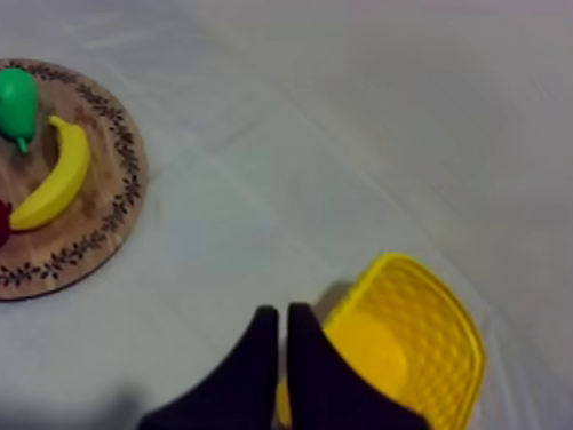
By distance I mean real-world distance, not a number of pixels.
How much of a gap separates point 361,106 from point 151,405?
46.8 cm

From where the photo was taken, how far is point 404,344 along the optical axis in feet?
1.567

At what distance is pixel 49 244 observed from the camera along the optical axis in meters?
0.357

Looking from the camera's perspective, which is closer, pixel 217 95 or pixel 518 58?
pixel 518 58

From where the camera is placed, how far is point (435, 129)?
1.873 feet

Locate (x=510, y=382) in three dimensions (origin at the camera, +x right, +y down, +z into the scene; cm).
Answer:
(32.7, 24.6, 55.9)

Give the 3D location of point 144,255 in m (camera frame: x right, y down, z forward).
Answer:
(-0.135, 0.038, 0.408)

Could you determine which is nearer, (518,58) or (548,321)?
(518,58)

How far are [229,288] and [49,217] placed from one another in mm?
187

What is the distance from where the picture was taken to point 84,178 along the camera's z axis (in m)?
0.407

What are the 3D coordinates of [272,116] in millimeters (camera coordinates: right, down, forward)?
(-19, -136, 603)

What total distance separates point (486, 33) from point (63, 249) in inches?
20.97

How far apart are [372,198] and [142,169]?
1.034 ft

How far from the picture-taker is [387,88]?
0.581 m

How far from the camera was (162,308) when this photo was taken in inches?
15.32

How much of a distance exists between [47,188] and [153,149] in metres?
0.145

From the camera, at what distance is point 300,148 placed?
59.1cm

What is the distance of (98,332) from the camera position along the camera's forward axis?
349 millimetres

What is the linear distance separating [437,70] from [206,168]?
32.1cm

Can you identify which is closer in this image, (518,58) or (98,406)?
(98,406)

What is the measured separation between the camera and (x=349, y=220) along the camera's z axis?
0.562 m

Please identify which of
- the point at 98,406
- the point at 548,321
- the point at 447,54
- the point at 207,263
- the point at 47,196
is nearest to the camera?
the point at 98,406

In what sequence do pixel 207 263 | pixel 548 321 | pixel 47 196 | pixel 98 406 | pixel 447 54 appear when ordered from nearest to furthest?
pixel 98 406
pixel 47 196
pixel 207 263
pixel 447 54
pixel 548 321
